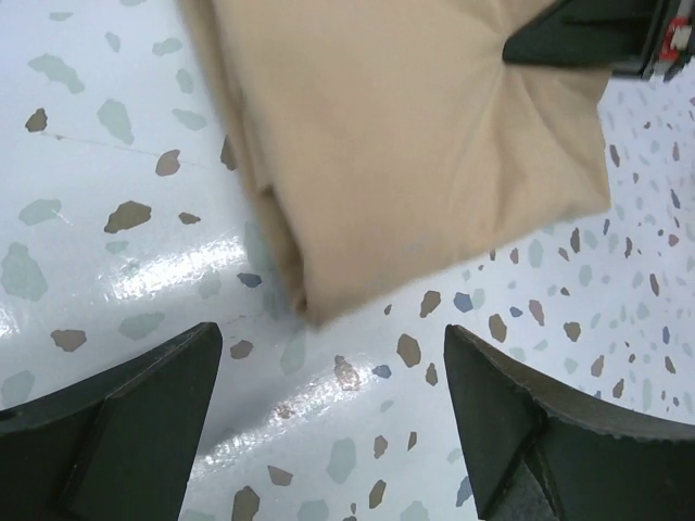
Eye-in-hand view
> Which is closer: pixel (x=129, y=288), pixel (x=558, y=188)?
Pixel (x=129, y=288), it seems.
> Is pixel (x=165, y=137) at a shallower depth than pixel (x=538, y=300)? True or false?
true
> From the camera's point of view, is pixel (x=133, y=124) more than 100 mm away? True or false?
true
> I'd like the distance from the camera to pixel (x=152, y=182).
About 180 mm from the camera.
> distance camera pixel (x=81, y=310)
Depth: 161 mm.
